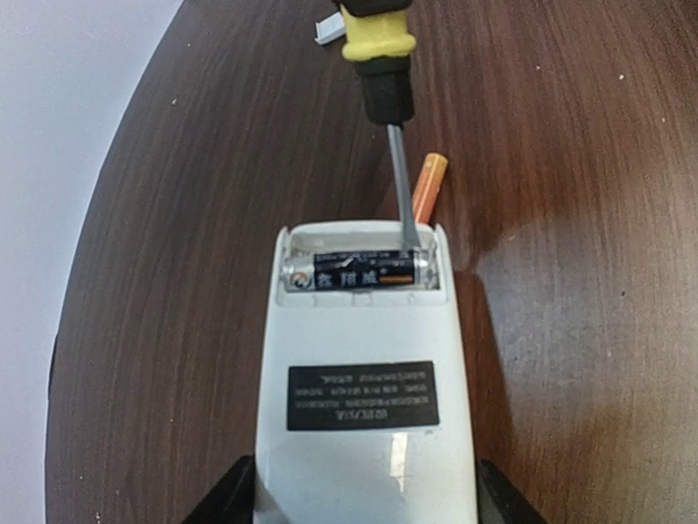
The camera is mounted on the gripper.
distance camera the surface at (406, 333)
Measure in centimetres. 10.0
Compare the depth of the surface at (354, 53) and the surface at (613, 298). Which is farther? surface at (613, 298)
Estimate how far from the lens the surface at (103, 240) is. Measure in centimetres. 36.3
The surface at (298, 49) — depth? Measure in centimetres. 27.4
